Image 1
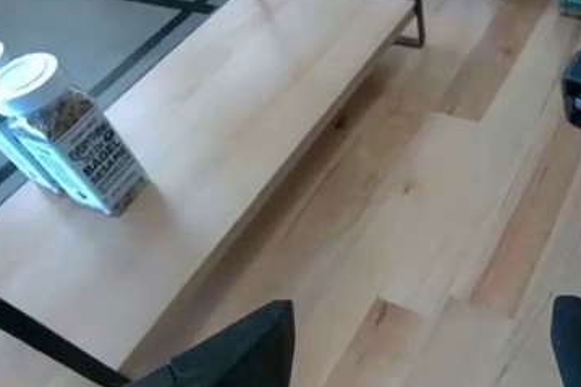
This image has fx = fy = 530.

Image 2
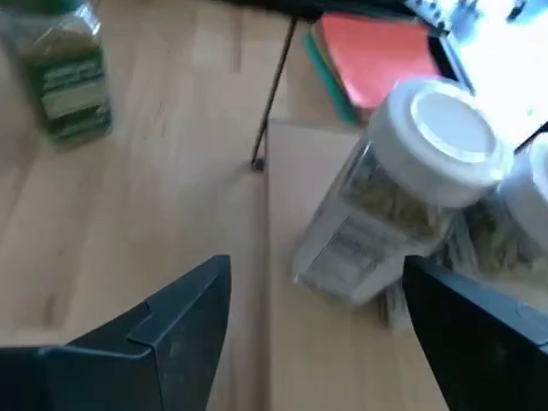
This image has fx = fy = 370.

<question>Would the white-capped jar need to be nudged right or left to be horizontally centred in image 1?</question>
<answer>right</answer>
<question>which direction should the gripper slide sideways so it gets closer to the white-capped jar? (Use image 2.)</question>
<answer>right</answer>
